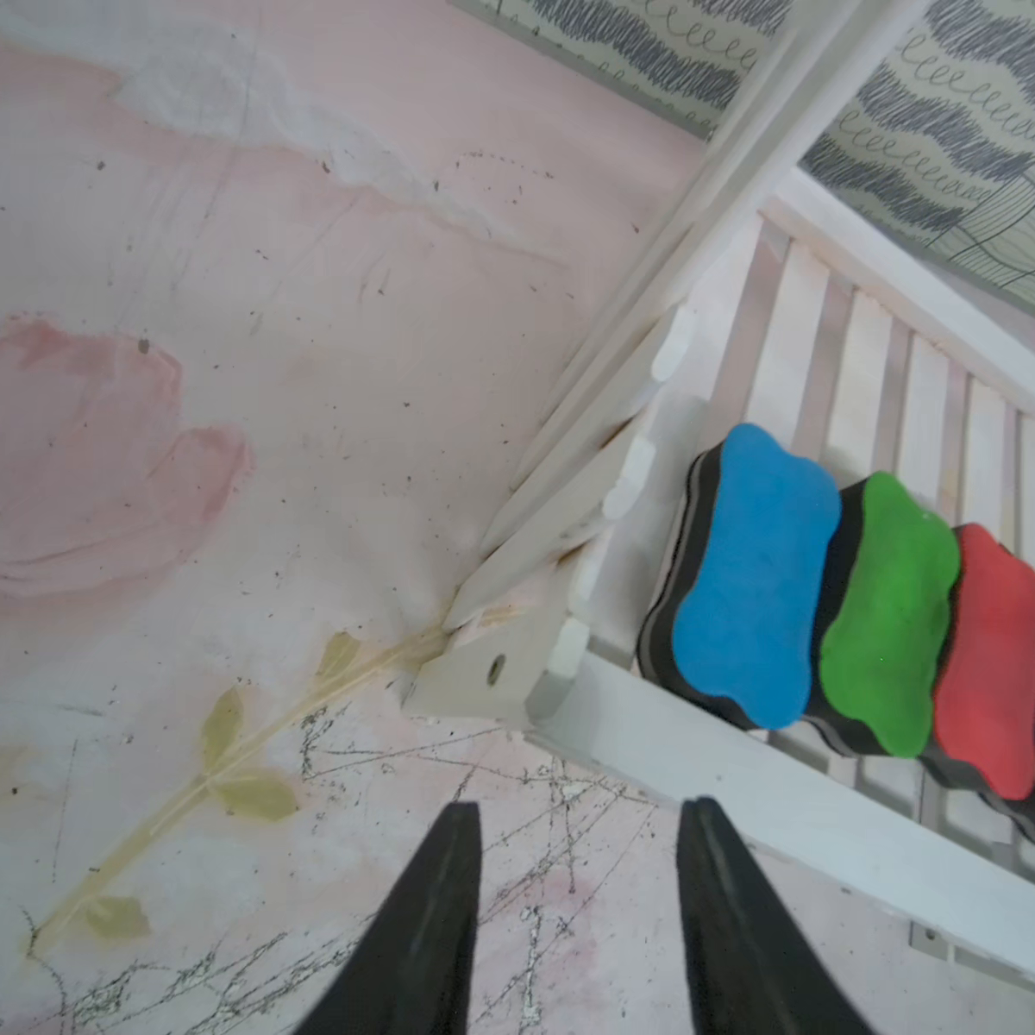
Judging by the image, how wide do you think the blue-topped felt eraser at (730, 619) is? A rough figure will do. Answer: 40 mm.
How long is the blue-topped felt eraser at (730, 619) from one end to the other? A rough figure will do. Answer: 69 mm.
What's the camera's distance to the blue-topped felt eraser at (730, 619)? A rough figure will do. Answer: 137 mm.
